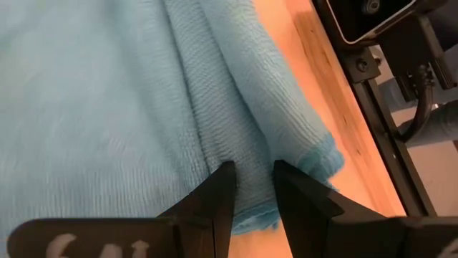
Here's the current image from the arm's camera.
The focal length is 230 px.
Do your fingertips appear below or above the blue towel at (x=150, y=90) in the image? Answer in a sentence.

In the image, the fingertips are below the blue towel at (x=150, y=90).

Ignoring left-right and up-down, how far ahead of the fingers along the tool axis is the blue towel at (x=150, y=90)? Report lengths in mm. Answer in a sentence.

Measured along the approach axis, the fingertips are short of the blue towel at (x=150, y=90) by 9 mm.

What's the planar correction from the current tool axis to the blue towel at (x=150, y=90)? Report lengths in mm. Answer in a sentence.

Aligning the claw with the blue towel at (x=150, y=90) in gripper coordinates takes 47 mm to the left and 37 mm up.

